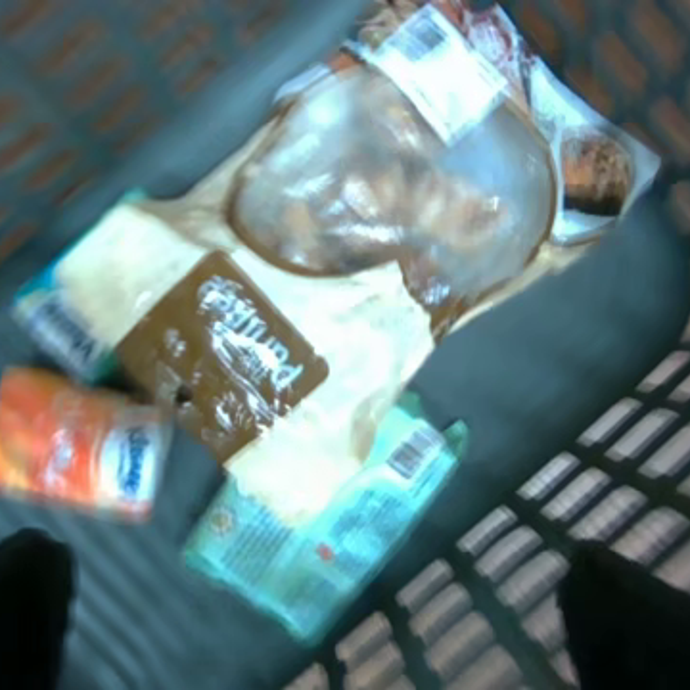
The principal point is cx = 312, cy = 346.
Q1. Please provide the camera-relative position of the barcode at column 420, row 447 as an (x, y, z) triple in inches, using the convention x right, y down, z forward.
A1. 1.9, 1.8, 10.9

